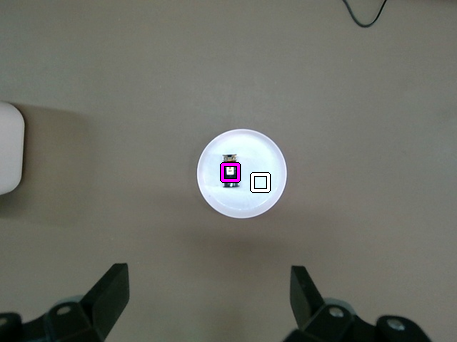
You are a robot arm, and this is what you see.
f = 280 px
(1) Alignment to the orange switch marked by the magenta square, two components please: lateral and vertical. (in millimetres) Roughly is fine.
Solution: right: 15, up: 13
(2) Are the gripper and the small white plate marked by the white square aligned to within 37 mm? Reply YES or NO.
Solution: NO
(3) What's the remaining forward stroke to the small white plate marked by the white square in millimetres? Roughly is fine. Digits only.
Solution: 419
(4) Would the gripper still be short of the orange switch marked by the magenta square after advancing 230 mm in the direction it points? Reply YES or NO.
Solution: YES
